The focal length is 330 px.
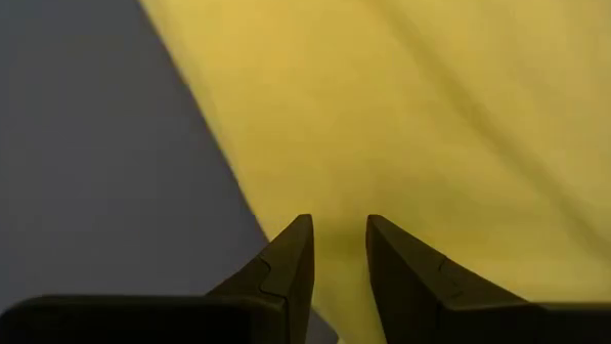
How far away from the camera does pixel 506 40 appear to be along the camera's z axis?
0.102 metres

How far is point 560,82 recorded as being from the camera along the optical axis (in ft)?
0.326

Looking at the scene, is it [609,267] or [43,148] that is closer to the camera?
[609,267]

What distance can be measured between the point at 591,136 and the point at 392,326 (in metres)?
0.082

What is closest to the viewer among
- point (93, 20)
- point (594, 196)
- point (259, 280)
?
point (259, 280)

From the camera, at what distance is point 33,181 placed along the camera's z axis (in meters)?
0.159

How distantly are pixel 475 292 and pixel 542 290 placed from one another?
0.064m

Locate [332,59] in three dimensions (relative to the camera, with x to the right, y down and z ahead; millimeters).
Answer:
(9, -39, 116)

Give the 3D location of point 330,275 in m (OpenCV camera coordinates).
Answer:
(0.009, 0.038, 0.122)

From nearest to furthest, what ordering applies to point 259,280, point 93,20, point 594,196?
1. point 259,280
2. point 594,196
3. point 93,20

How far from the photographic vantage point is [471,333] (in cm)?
5.0

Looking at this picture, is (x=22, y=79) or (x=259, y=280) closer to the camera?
(x=259, y=280)

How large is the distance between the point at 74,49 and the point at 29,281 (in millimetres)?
116

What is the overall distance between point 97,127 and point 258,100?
79 millimetres

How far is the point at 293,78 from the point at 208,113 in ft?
0.120

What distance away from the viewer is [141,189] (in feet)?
0.471

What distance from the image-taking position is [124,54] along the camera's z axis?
14.0 cm

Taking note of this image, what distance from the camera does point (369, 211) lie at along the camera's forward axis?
11.7cm

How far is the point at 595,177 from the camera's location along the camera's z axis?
0.099 m

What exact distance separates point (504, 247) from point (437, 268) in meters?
0.052

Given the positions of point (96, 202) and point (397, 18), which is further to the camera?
point (96, 202)

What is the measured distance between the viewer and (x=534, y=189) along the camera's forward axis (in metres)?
0.104

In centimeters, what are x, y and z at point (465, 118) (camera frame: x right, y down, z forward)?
(5.2, -1.7, 10.7)
